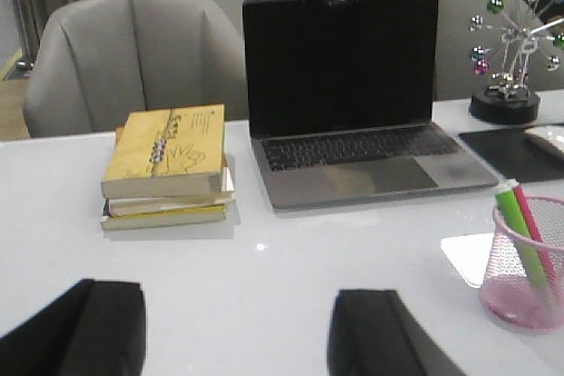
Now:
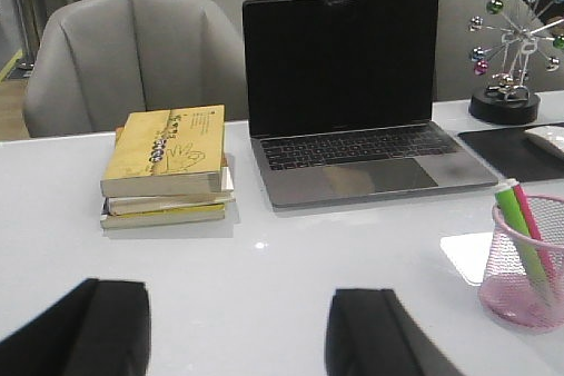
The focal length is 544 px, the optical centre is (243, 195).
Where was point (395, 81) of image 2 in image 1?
[395, 81]
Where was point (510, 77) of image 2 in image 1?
[510, 76]
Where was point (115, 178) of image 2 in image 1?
[115, 179]
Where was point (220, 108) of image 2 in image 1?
[220, 108]
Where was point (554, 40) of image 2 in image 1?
[554, 39]
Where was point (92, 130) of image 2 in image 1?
[93, 130]
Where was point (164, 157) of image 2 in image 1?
[164, 158]
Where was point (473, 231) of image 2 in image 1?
[473, 233]
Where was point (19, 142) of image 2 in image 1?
[20, 143]
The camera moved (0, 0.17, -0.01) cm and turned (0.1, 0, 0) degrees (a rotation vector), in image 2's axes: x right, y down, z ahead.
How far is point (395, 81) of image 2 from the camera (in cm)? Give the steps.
In image 1: (395, 81)
Lens distortion: small
Without the rotation = (395, 81) rotated by (-0.1, 0, 0) degrees = (395, 82)
Shift in y = 82 − 81 = 1 px, too small to triangulate
Depth ≈ 86.4 cm
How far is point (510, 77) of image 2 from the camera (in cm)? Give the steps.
In image 1: (510, 76)
Lens distortion: small
Without the rotation = (510, 76) rotated by (-0.1, 0, 0) degrees = (510, 77)
Shift in x = 510 − 510 = 0 px, too small to triangulate
Depth ≈ 89.5 cm
